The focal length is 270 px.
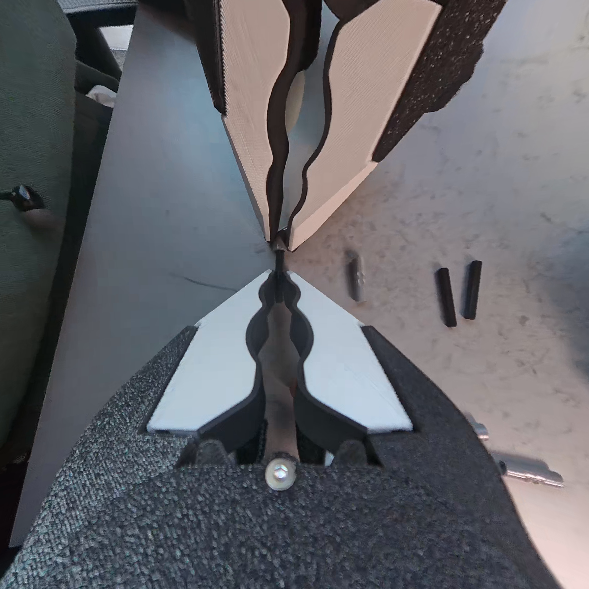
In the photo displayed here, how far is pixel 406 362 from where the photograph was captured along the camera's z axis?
8.2 cm

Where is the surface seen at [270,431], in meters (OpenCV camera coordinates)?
(-0.014, 0.075, 0.146)

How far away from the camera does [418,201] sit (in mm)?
157

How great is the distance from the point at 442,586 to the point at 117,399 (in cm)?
7.4

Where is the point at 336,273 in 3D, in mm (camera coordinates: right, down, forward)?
(23, -11, 155)

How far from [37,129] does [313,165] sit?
14.6cm

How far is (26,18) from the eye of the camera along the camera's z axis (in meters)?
0.13

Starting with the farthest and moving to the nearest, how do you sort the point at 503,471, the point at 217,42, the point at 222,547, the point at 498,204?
the point at 498,204 > the point at 503,471 > the point at 217,42 > the point at 222,547

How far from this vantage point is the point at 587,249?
0.15m

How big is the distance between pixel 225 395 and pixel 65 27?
0.23 meters

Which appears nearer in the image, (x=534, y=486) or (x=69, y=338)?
(x=534, y=486)

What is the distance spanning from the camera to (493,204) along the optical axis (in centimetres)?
15.4

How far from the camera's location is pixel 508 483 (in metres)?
0.14

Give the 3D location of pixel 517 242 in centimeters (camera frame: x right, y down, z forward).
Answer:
(11.8, -2.7, 15.1)

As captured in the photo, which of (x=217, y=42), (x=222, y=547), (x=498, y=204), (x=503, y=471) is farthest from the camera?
(x=498, y=204)

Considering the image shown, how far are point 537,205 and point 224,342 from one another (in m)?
0.18

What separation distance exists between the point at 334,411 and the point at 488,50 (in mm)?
221

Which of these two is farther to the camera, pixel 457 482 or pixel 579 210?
pixel 579 210

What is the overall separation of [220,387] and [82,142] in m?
0.20

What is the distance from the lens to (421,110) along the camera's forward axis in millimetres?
88

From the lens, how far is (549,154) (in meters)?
0.15

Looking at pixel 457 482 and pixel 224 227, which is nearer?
pixel 457 482

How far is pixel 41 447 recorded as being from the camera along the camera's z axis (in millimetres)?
152
